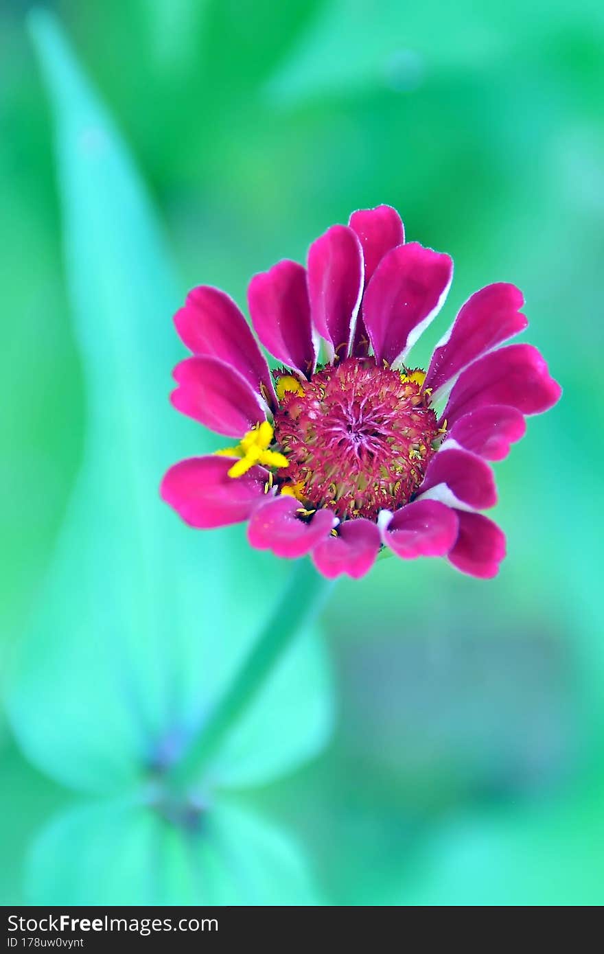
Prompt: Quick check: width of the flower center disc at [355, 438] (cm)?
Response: 1.9 centimetres

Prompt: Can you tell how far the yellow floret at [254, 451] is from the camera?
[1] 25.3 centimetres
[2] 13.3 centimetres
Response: 2

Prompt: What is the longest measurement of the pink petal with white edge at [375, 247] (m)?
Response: 0.018 metres

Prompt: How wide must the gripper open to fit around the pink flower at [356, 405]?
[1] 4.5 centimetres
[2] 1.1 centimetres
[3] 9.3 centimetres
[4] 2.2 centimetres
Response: 1

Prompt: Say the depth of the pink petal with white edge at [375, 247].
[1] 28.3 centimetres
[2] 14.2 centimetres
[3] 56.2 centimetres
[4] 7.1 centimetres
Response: 2

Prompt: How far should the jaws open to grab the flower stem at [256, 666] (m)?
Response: 0.004 metres

